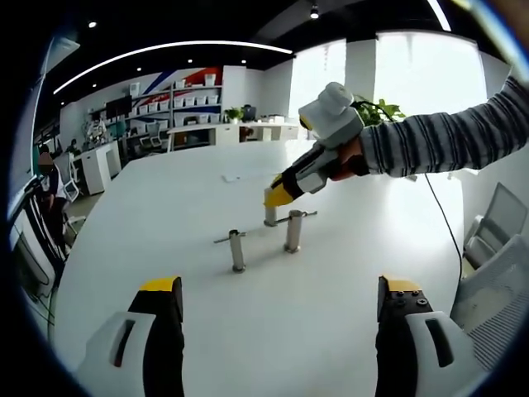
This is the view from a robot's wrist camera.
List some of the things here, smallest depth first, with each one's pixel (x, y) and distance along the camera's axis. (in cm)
- metal cylinder: [238, 266], 21.4 cm
- metal cylinder: [294, 224], 23.4 cm
- metal cylinder: [270, 212], 29.9 cm
- green potted plant: [371, 115], 70.4 cm
- white cabinet: [222, 134], 258.3 cm
- green potted plant: [234, 114], 296.2 cm
- white storage bin: [164, 105], 348.4 cm
- white storage bin: [178, 102], 363.1 cm
- white storage bin: [164, 124], 364.6 cm
- white storage bin: [210, 78], 386.7 cm
- white storage bin: [200, 100], 393.9 cm
- white storage bin: [202, 118], 420.3 cm
- white storage bin: [214, 118], 439.3 cm

